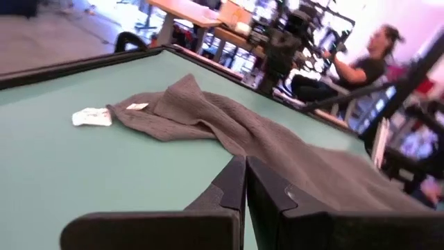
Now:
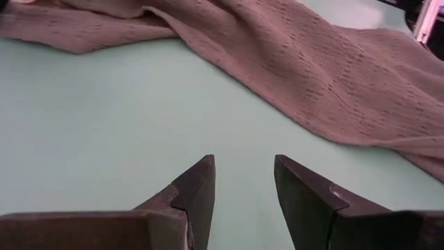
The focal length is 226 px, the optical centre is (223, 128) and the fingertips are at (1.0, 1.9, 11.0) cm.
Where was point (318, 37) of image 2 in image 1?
[300, 151]
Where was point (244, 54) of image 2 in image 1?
[255, 154]
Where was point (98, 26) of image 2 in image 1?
[173, 127]
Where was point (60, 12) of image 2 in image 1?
[153, 116]
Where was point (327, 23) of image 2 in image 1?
[305, 144]
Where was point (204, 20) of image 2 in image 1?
[233, 132]
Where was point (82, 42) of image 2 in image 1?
[166, 135]
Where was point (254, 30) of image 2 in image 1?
[261, 142]
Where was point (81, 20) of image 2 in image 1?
[164, 122]
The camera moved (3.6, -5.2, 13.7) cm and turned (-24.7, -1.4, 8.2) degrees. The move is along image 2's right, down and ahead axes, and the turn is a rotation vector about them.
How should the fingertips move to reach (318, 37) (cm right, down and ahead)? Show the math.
In image 1: (300, 151)
Lens distortion: small, but the shift is too small to rely on once the turn is undone
Depth ≈ 26.1 cm
Right of the camera ≈ 11.1 cm
Down from the camera ≈ -10.6 cm
Offset = (right, down, depth) - fingertips = (11.1, -10.6, 26.1) - (1.0, 1.9, 11.0) = (10.1, -12.5, 15.1) cm
Between the fingers? no
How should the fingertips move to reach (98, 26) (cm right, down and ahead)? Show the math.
In image 1: (173, 127)
Lens distortion: small
Corrected for the turn = (173, 127) rotated by (24.7, 1.4, -8.2) degrees = (167, 31)
Parallax in x = 167 - 98 = 69 px
Pixels from centre = 167 - 223 = -56 px
Depth = (focal length × move right - pixels from centre × move ahead) / parallax = (226 × 3.6 - (-56) × 13.7) / 69 = (813.6 - (-767.2)) / 69 = 1580.8 / 69 = 22.9 cm
Right of the camera ≈ -12.9 cm
Down from the camera ≈ -10.5 cm
Offset = (right, down, depth) - fingertips = (-12.9, -10.5, 22.9) - (1.0, 1.9, 11.0) = (-13.9, -12.4, 11.9) cm
Between the fingers? no
